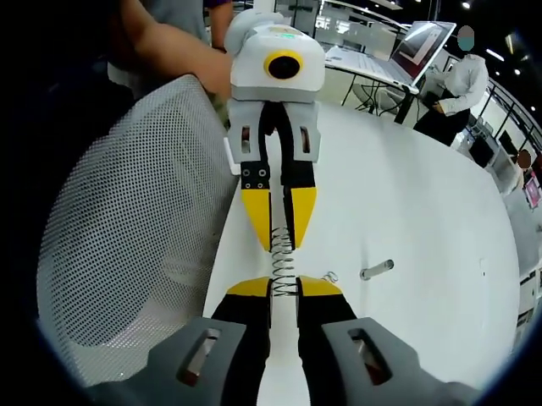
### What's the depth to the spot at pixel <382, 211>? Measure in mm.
263 mm.

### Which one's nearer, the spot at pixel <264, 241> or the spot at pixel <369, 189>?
The spot at pixel <264, 241>.

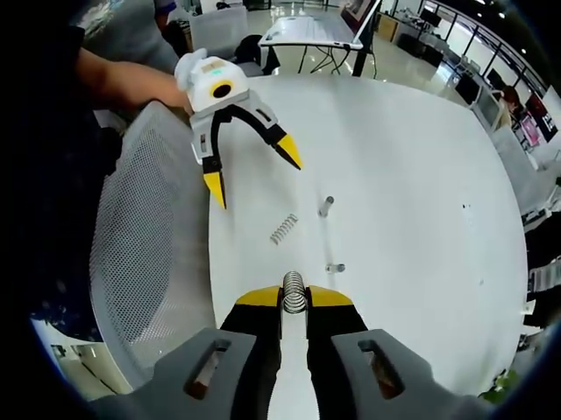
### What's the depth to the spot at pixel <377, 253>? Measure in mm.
282 mm.

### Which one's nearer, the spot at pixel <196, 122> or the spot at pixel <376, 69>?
The spot at pixel <196, 122>.

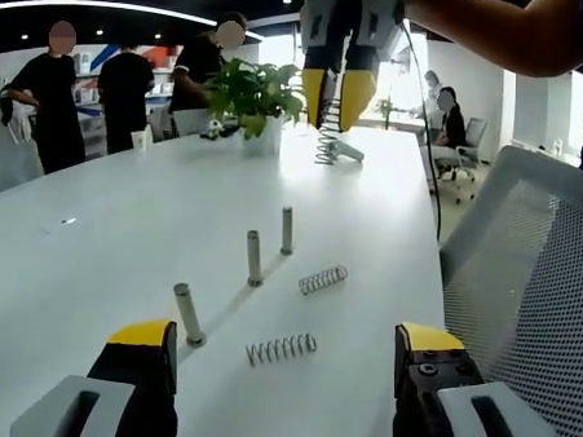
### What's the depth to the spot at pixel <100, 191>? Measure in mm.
549 mm.

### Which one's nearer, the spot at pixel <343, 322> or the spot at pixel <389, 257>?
The spot at pixel <343, 322>.

